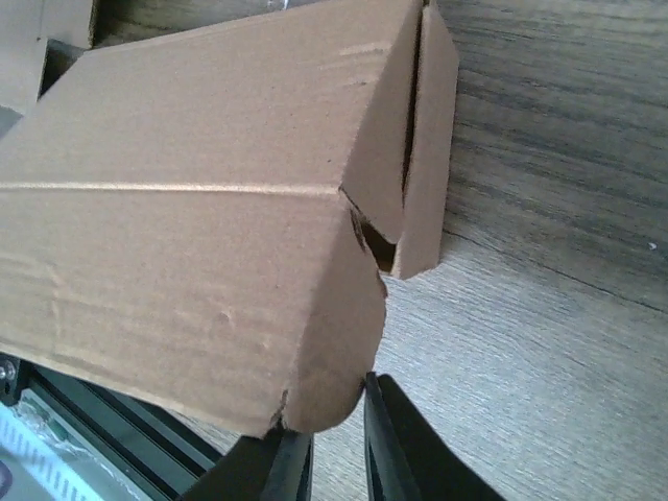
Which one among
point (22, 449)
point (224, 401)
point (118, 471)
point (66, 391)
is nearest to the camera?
point (224, 401)

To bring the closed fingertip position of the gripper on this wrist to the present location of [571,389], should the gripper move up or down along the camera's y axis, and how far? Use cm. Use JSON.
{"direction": "down", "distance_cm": 2.3}

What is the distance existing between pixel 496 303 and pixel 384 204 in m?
0.092

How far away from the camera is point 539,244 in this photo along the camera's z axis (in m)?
0.168

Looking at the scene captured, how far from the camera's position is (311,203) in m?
0.088

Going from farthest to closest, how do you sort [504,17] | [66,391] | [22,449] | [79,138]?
[22,449] > [66,391] > [504,17] > [79,138]

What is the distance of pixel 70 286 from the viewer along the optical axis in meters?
0.099

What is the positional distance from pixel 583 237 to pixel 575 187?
20 millimetres

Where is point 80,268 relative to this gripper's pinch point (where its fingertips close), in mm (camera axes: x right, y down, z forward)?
(-65, -30, 6)

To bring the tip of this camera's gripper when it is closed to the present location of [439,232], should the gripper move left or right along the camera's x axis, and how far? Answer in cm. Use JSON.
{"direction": "right", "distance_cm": 4.5}

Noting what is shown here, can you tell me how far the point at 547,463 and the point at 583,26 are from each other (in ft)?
0.584

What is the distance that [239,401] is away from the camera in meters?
0.068

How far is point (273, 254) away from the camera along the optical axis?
83mm

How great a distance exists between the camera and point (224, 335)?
0.076m

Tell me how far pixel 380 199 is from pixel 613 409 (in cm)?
13.4

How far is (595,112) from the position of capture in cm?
15.6

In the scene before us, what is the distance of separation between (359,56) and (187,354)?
0.089 meters

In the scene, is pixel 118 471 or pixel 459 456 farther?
pixel 118 471

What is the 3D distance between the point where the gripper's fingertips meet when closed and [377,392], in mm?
17

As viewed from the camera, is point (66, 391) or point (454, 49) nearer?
point (454, 49)

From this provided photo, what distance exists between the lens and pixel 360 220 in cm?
9.7

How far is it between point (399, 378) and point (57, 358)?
14.9 cm

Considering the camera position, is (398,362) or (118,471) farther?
(118,471)

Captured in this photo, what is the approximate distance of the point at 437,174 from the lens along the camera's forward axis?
157mm

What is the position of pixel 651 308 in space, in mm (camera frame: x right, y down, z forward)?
(121, 22, 152)

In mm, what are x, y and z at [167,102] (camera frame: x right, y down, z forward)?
(-55, -49, 135)

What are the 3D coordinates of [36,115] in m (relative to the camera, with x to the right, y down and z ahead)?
(-0.126, -0.057, 0.171)
